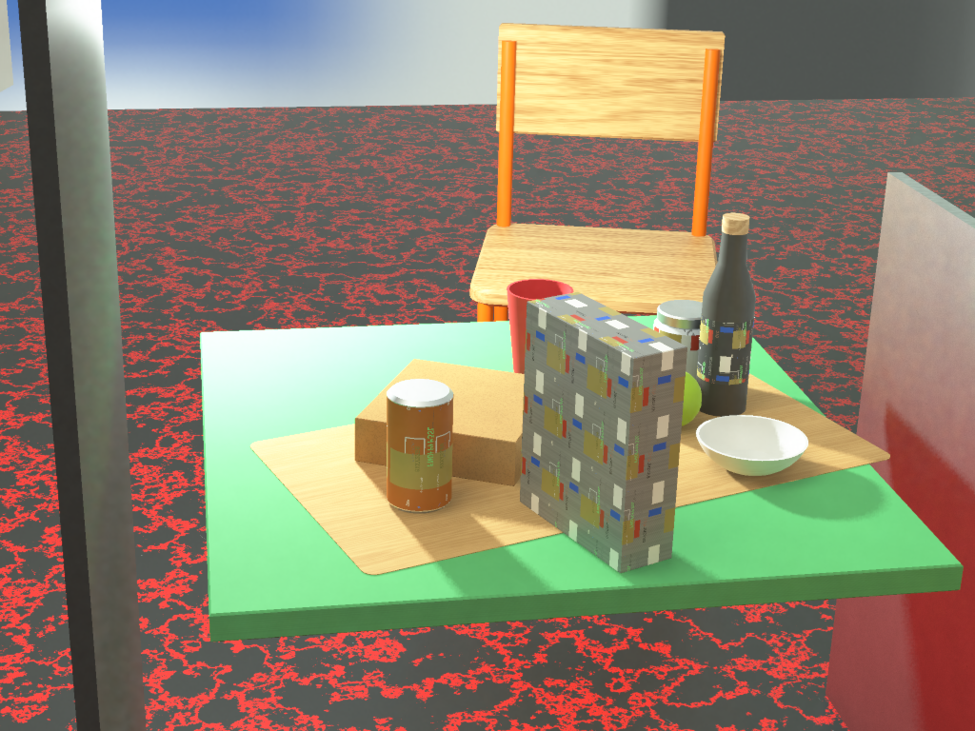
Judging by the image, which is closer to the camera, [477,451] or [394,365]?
[477,451]

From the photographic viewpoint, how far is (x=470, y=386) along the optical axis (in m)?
1.796

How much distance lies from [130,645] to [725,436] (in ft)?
2.558

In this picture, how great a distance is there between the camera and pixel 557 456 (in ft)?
5.148

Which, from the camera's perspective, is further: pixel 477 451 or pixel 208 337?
pixel 208 337

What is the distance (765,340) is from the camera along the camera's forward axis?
391.4 centimetres

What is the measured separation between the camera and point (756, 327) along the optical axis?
3994mm

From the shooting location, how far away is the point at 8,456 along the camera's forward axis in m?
3.198

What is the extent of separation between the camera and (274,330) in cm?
209.2

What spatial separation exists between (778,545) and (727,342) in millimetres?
326

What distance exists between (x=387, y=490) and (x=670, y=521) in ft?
0.969

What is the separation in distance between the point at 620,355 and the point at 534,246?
1.601 m

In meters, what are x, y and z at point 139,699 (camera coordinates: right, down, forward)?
(-0.461, 0.443, 2.143)

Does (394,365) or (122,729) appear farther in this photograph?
(394,365)

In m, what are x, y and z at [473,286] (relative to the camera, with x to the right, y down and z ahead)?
(-0.024, -0.137, 2.820)

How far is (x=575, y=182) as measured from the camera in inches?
205.75

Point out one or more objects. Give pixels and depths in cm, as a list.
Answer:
- box (602,428): 149.4 cm
- bowl (751,444): 177.5 cm

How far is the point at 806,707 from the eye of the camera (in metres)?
2.444
